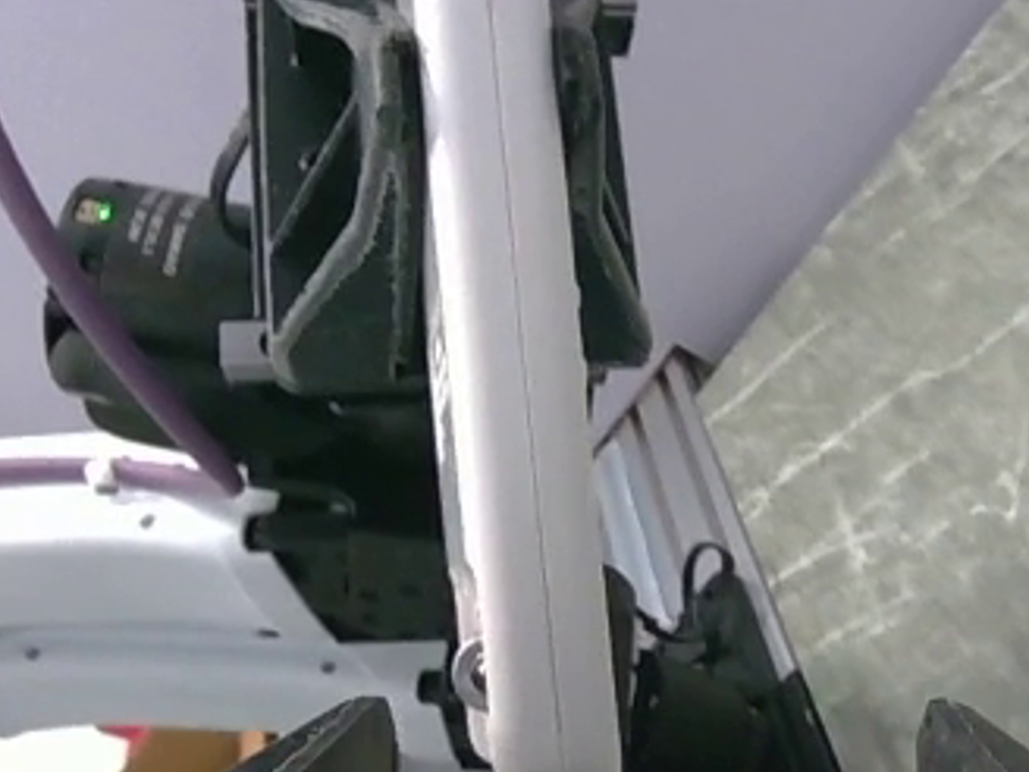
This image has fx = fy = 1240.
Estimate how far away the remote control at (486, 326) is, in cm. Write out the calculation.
True size ≈ 1.9 cm
Opposite edges: (430, 331), (577, 319)
Size in pixels = √((577 - 430)² + (331 - 319)²) = 147 px
Depth = focal length · true size / size in pixels = 1240 · 1.9 / 147 = 16.0 cm
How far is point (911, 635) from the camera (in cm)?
49.3
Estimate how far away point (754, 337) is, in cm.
68.8
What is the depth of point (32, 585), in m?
0.388
